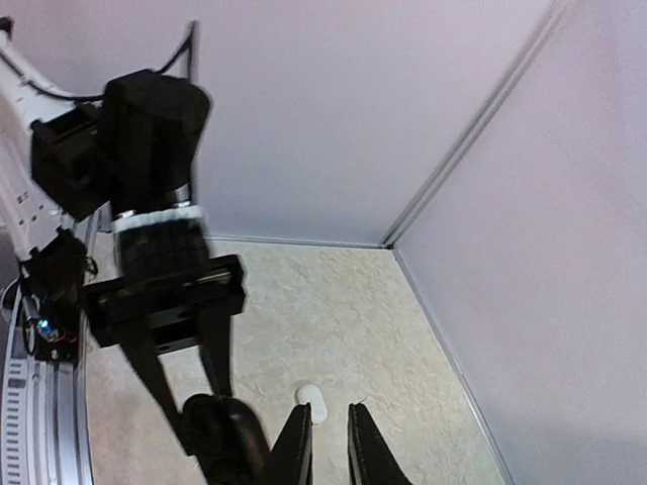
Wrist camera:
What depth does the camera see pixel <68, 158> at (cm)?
It's 19 cm away.

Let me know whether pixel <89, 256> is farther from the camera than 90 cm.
No.

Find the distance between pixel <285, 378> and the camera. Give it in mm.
The depth is 527 mm.

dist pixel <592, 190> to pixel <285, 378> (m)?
It comes to 0.64 m.

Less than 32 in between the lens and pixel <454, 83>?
Yes.

